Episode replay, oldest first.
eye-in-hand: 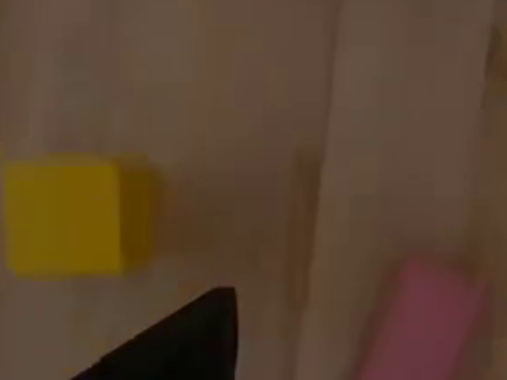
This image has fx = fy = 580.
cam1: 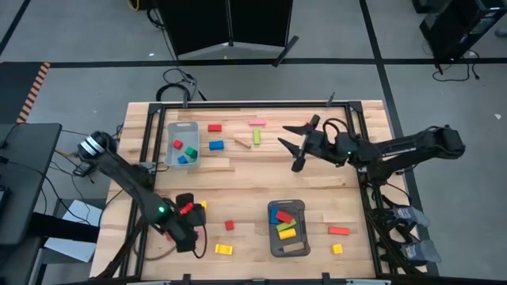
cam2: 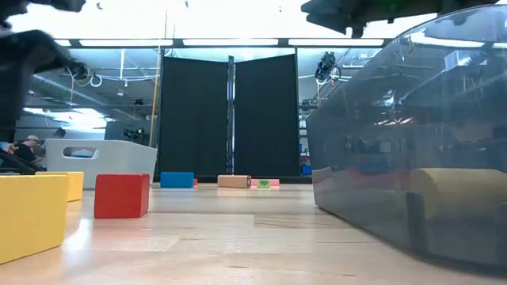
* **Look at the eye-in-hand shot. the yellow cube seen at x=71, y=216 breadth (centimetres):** 4.3
